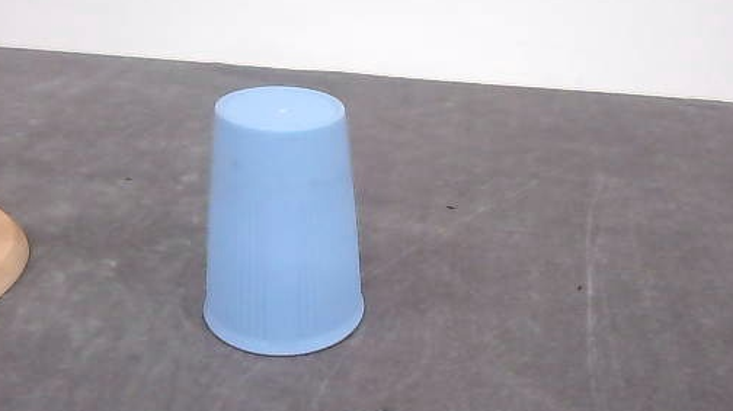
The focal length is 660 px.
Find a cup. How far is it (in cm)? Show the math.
Position in the image: (284, 295)
Opposite edges: (283, 86), (283, 355)
Apparent span = 355 - 86 = 269 px
True span ≈ 12.5 cm
Depth = focal length × true span / apparent span = 660 × 12.5 / 269 = 30.7 cm
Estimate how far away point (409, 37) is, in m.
0.681
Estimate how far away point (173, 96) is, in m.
0.612
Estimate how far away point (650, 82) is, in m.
0.689
